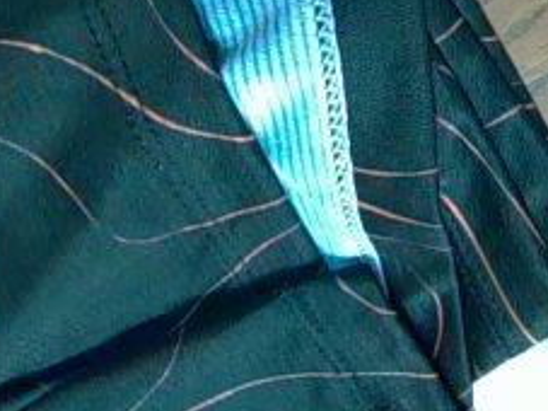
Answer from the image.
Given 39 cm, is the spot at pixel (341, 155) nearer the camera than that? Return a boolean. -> True
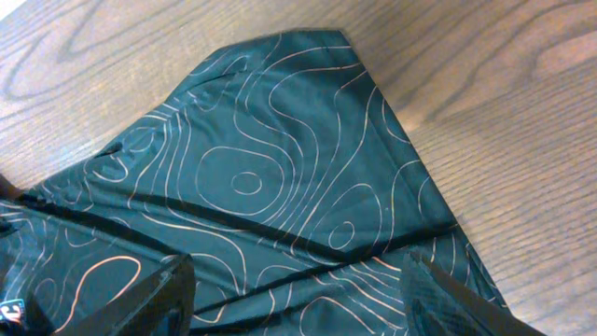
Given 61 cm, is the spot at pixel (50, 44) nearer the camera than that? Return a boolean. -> True
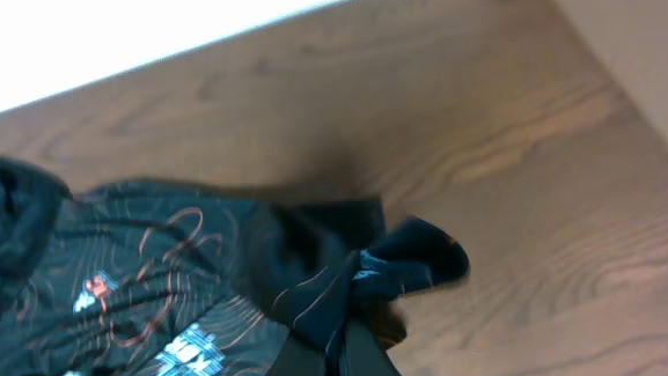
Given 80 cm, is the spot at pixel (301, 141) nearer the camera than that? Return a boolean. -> True
